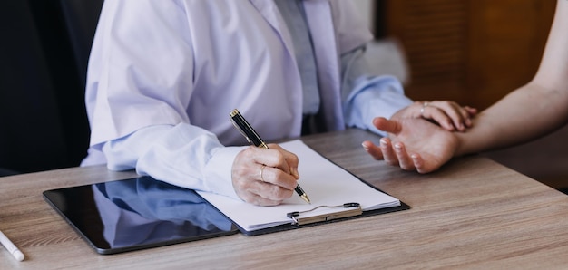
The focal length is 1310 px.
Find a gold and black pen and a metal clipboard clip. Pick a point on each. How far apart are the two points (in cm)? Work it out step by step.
Gold and black pen: pixel (257, 141), depth ~ 160.9 cm
Metal clipboard clip: pixel (328, 216), depth ~ 152.3 cm
Difference across the image ~ 12.0 cm
Depth difference = 160.9 - 152.3 = 8.6 cm
Total distance = sqrt(difference across the image**2 + depth difference**2) = sqrt(12.0**2 + 8.6**2) = 14.8 cm
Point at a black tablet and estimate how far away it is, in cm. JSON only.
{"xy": [138, 215], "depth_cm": 155.7}
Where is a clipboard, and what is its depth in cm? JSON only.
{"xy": [314, 192], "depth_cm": 160.1}
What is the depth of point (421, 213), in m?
1.54
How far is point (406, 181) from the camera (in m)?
1.67
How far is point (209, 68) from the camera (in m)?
1.83
